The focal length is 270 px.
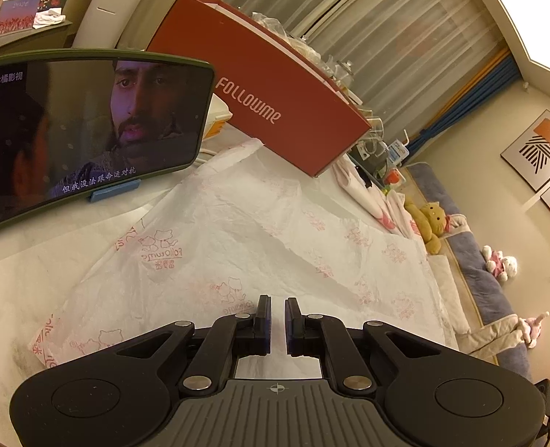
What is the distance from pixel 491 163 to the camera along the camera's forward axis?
1.649 m

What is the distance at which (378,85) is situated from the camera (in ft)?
6.548

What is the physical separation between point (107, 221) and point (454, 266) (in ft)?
5.535

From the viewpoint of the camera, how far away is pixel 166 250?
13.8 centimetres

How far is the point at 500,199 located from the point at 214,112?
2119mm

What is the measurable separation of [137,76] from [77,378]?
13.4 cm

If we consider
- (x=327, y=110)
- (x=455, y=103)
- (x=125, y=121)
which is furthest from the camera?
(x=455, y=103)

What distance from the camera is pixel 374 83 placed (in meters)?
1.988

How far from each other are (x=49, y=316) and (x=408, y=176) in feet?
7.696

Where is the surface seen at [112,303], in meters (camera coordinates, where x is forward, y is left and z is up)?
(0.104, 0.074, -0.035)

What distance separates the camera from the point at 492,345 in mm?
952

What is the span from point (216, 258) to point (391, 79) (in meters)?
2.406

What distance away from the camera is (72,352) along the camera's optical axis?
0.078 metres

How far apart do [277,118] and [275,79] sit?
0.157ft

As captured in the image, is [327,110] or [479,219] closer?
[327,110]

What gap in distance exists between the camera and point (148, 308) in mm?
113

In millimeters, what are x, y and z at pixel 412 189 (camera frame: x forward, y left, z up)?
(1913, -1061, 271)

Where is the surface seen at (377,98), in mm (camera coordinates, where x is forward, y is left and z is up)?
(2078, -880, 1094)

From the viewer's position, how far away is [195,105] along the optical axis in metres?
0.161

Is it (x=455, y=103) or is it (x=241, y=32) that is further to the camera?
(x=455, y=103)

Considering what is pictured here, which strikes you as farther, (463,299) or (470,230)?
(470,230)

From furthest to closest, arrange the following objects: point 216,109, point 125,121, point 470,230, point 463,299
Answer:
point 470,230 → point 463,299 → point 216,109 → point 125,121

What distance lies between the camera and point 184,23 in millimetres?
207
